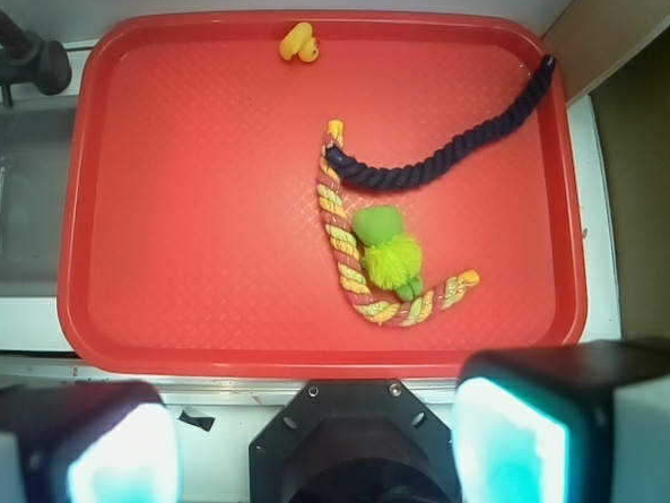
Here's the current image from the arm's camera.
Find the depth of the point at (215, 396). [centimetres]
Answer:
28.2 centimetres
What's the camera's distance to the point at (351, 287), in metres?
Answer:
0.289 metres
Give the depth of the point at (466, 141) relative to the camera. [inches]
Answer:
12.3 inches
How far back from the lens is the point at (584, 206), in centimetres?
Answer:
32.1 centimetres
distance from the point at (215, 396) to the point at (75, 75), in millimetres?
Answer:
307 millimetres
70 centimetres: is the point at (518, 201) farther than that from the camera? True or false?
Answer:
false
